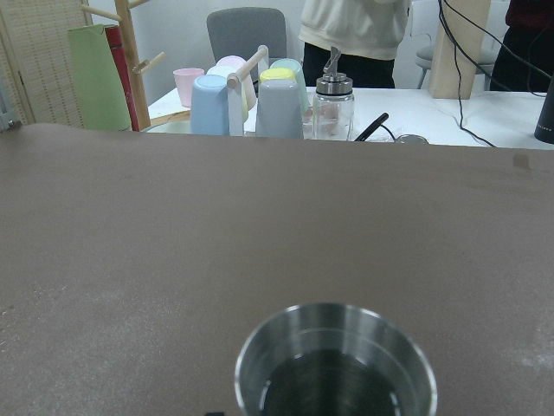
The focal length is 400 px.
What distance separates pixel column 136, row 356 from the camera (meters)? 0.240 meters.
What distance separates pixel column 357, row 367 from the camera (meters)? 0.116 meters.
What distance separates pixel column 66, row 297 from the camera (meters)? 0.284 meters.
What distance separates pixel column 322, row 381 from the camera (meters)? 0.118 meters.
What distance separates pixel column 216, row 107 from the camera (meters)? 0.572 meters.
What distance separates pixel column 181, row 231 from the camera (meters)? 0.354 meters.
